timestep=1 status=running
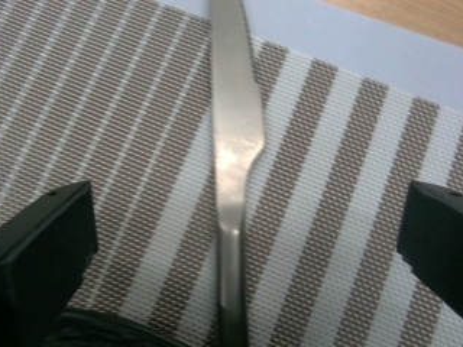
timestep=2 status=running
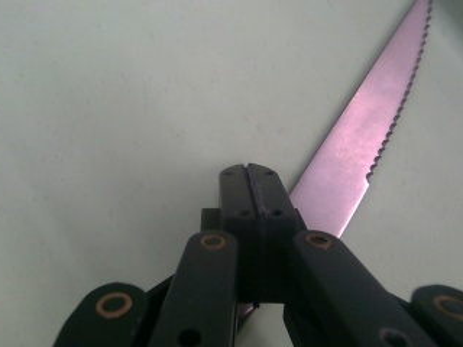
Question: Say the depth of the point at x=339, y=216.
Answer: 110mm

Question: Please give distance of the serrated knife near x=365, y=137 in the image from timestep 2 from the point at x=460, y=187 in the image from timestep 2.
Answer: 35mm

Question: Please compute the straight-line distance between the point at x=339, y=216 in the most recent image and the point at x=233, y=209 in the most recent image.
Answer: 49mm

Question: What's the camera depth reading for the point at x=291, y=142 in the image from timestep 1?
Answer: 148mm

